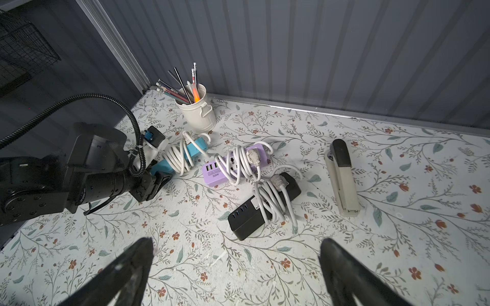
**How far apart sideways are the gripper tips and the stapler at (337, 158), and in what direction, in inches?**
8.3 to the right

**Could you tell me how far to the left or right the blue power strip at (162, 167) is from the fingers, in inches?**
7.6 to the left

**hmm, the pen cup at (198, 113)... left of my hand or right?**
left

**How far off is the black power strip at (245, 220) from the hand's fingertips, in inches? Digits only.**
10.0

**Left or right of the claw is the purple power strip at (215, 177)?**
left

**Ignoring left-right and up-down, how far ahead of the fingers along the gripper's pointing direction is the pen cup at (198, 113), in inches? Digits only.**
16.4

